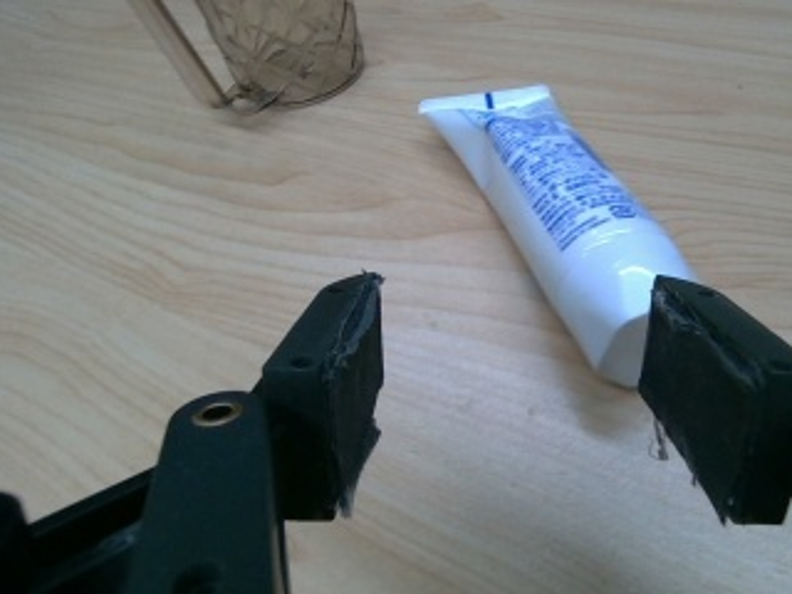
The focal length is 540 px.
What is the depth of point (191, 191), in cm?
24.6
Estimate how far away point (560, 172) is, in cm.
17.0
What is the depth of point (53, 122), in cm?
30.2
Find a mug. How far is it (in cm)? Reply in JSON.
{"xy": [285, 40], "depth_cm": 25.2}
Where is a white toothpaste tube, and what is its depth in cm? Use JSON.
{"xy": [595, 246], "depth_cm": 14.8}
